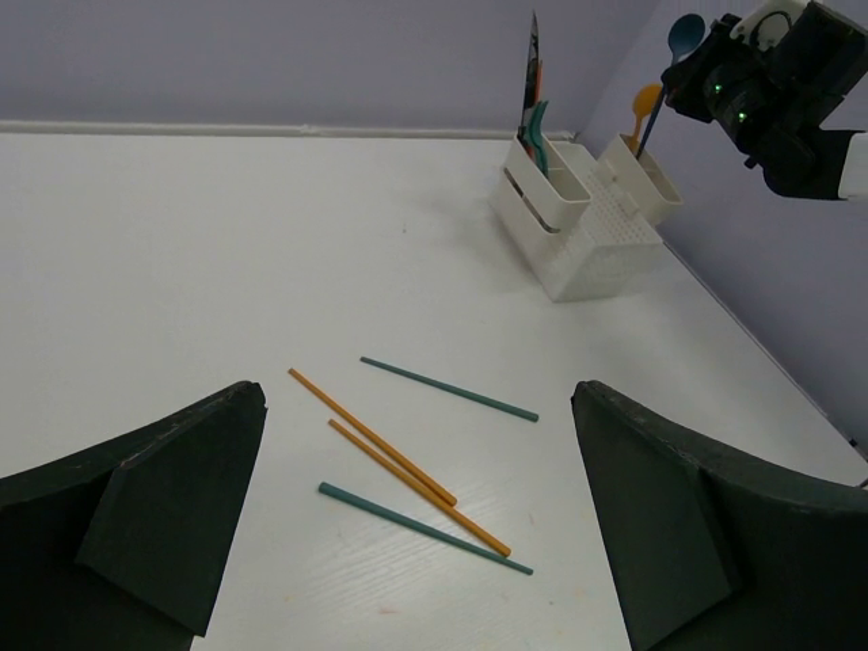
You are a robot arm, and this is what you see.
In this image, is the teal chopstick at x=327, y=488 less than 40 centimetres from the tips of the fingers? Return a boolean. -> true
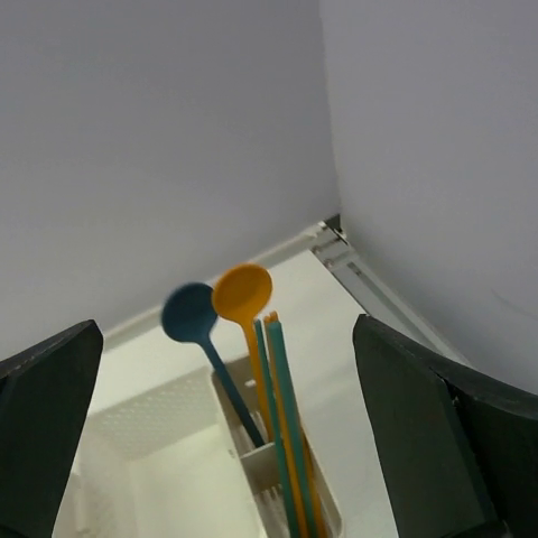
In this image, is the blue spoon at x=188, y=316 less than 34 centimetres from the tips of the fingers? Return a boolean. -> true
